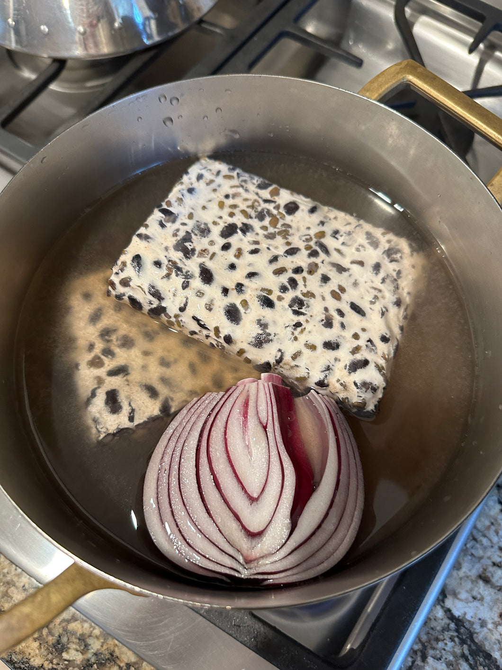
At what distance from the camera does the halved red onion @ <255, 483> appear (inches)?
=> 10.7in.
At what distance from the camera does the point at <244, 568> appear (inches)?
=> 10.3in.
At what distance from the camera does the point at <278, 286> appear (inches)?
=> 12.4in.
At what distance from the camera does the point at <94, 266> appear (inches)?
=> 13.1in.
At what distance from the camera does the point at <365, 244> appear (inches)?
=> 13.0in.
